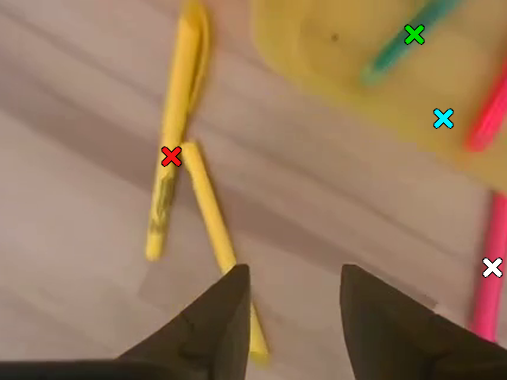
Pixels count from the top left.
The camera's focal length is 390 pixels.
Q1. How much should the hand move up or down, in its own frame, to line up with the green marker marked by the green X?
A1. Up by 7.2 centimetres.

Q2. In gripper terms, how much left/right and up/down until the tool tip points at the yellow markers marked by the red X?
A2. Left by 5.8 centimetres; up by 1.4 centimetres.

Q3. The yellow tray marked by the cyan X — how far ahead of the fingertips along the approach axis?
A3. 9.2 centimetres.

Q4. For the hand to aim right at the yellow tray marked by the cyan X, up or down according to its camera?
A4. Up.

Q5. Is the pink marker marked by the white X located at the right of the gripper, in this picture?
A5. Yes.

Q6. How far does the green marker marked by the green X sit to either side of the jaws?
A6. Right by 5.9 centimetres.

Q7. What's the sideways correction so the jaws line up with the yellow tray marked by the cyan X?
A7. Right by 7.7 centimetres.

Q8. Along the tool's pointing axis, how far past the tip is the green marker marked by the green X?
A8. 9.6 centimetres.

